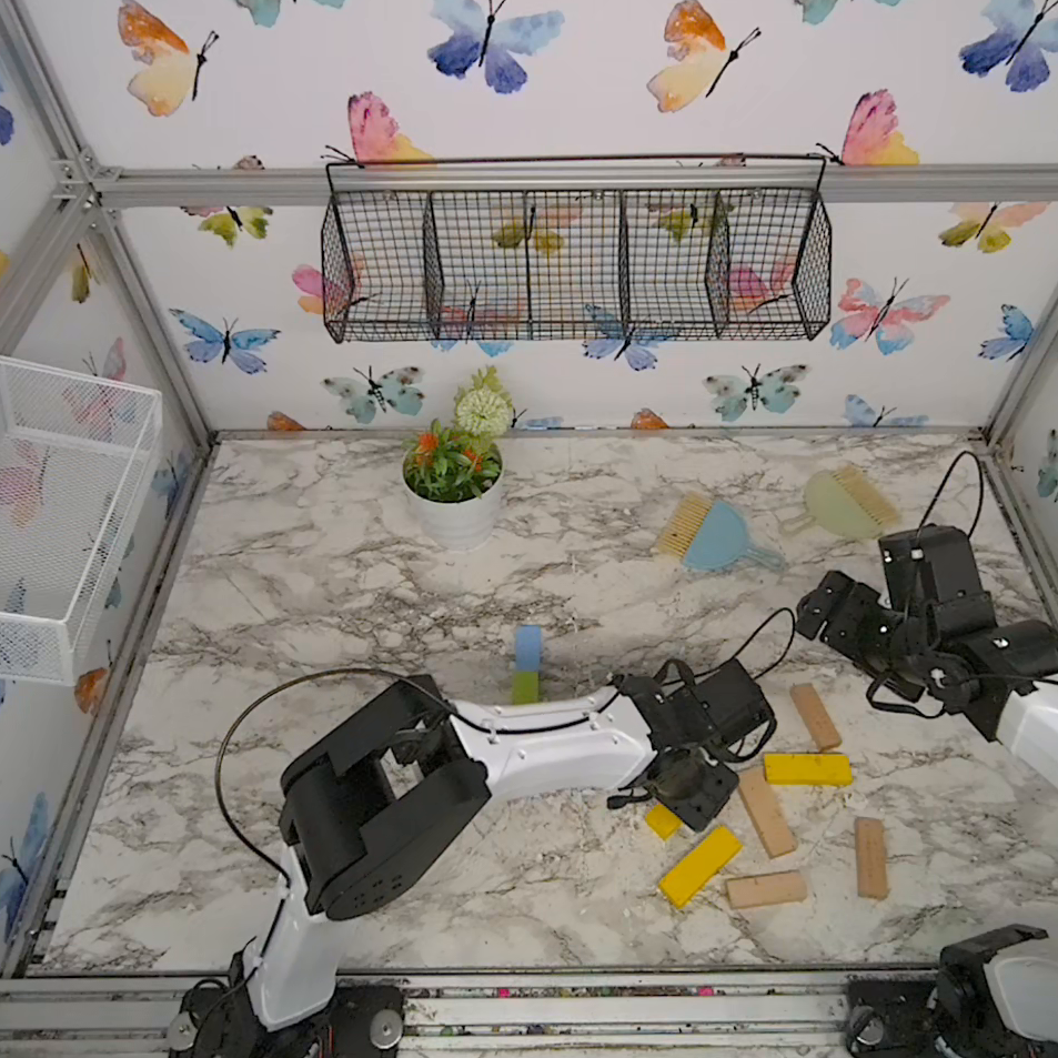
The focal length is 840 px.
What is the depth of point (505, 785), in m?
0.524
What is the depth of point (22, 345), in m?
0.811
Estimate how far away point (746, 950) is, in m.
0.802
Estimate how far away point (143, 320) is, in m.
1.081
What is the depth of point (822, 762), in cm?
90.9
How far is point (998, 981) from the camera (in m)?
0.637
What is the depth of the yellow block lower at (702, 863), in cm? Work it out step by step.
Physical span ≈ 9.1 cm
Endpoints: (670, 895), (733, 831)
Span in pixels = √((733 − 670)² + (895 − 831)²) = 90 px
Distance from the camera = focal length × physical span / span in pixels = 840 × 9.1 / 90 = 84.9 cm
